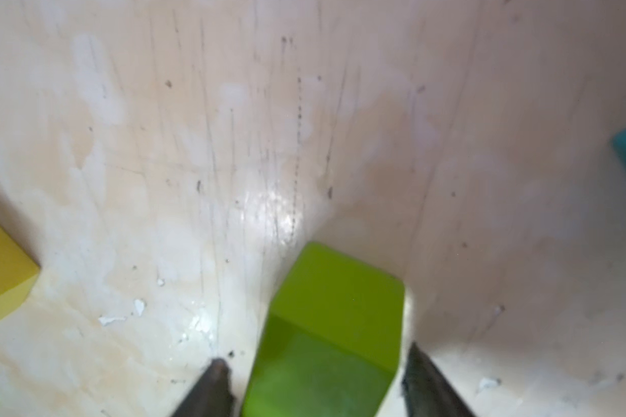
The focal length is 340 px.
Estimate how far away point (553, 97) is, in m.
0.072
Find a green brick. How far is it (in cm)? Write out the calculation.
Position in the image: (327, 359)
Edges: (255, 361), (383, 397)
Size in pixels = √((383 - 255)² + (397 - 361)²) = 133 px
Real size ≈ 2.9 cm
Distance = focal length × real size / size in pixels = 340 × 2.9 / 133 = 7.4 cm
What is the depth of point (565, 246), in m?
0.080
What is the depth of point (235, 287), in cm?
11.3
